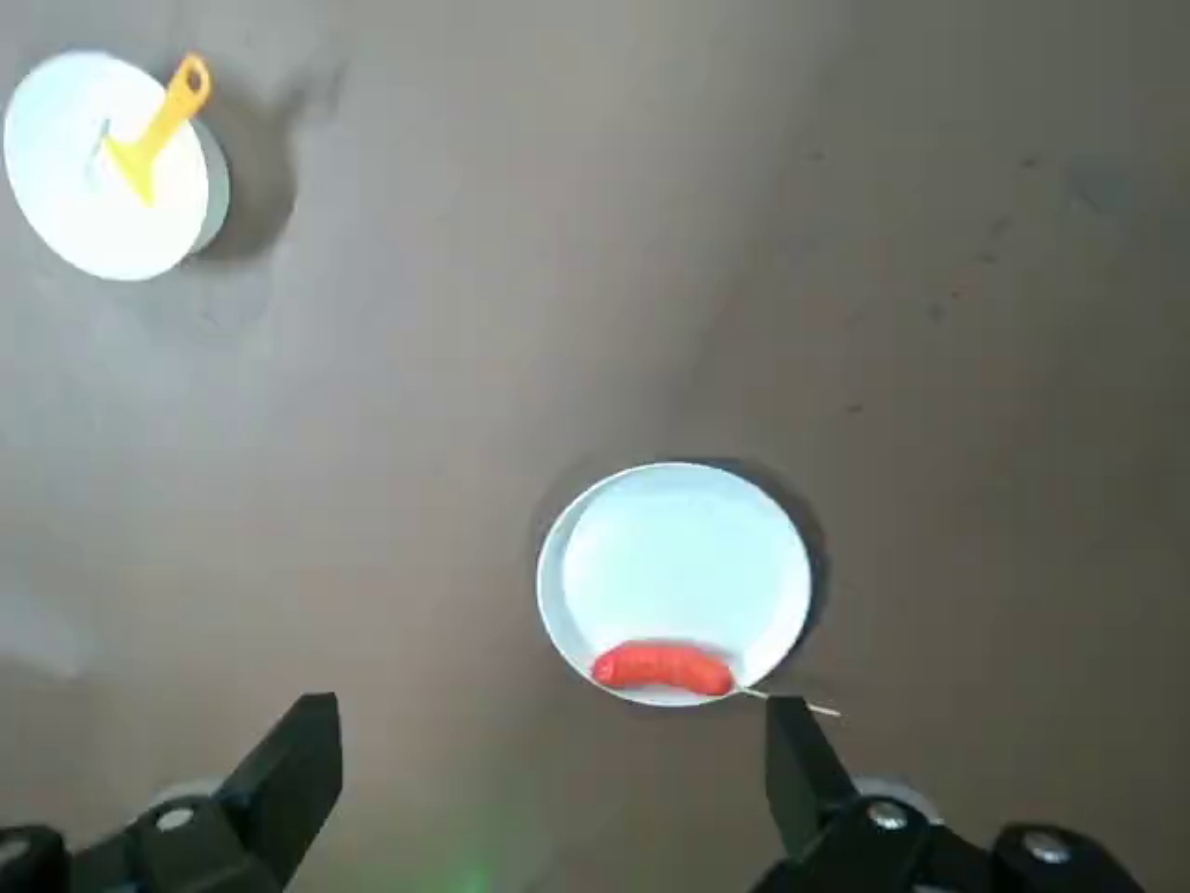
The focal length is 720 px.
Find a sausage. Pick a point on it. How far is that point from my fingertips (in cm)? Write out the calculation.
Where the fingertips would meet: at (558, 702), depth ~ 15.6 cm
Sausage: at (662, 668), depth ~ 49.5 cm
Forward = object depth - fingertip depth = 49.5 - 15.6 = 33.9 cm
Right of the fingertips ~ 5.3 cm
Down from the fingertips ~ 9.6 cm
Distance = sqrt(forward**2 + right**2 + down**2) = sqrt(33.9**2 + 5.3**2 + 9.6**2) = 35.6 cm
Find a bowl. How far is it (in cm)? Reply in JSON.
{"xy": [93, 188], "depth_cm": 44.2}
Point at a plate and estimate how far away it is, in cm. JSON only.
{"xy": [677, 557], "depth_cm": 49.6}
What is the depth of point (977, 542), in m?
0.48
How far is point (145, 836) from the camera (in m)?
0.09
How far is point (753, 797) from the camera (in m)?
0.55
